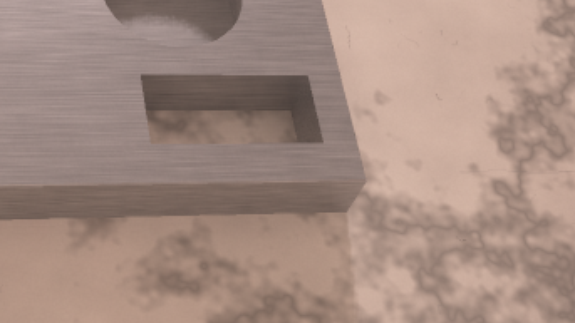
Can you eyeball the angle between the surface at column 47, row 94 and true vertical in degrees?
90
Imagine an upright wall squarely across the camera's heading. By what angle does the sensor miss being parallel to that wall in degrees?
54
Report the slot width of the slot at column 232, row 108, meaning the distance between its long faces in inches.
1.1
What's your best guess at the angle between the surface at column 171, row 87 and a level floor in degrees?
90
